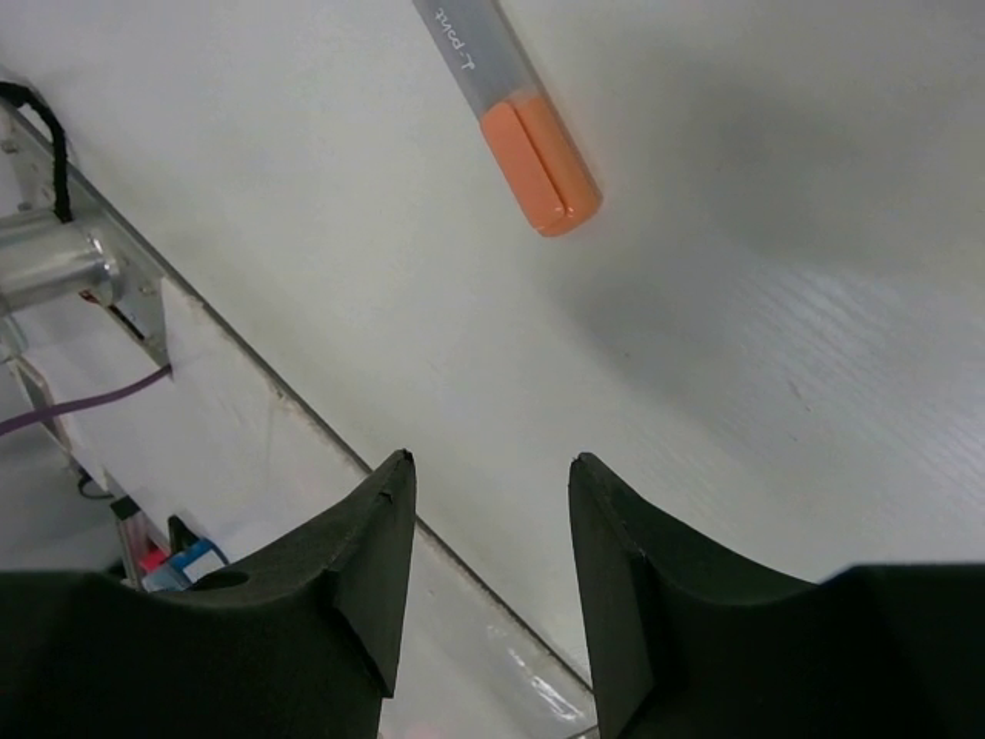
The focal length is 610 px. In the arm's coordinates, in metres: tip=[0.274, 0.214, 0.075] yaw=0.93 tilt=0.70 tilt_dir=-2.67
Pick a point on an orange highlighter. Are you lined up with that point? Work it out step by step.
Orange highlighter: at (551, 185)
Spot straight below the gripper: (650, 326)
Gap right in the picture ≈ -0.033 m
Gap up in the picture ≈ 0.046 m
Picture right, in the arm's axes = (cos(yaw), sin(yaw)) = (cos(0.93), sin(0.93)) = (0.598, 0.802)
Picture up, in the arm's axes = (-sin(yaw), cos(yaw)) = (-0.802, 0.598)
Move = gap right × picture right + gap up × picture up = -0.033 × (0.598, 0.802) + 0.046 × (-0.802, 0.598) = (-0.057, 0.001) m
Target = tip + move = (0.274, 0.214) + (-0.057, 0.001) = (0.217, 0.215) m
Distance to move = √((-0.057)² + 0.001²) = 0.057 m
Lined up (within 0.02 m)? 0.057 ≥ 0.02, so no
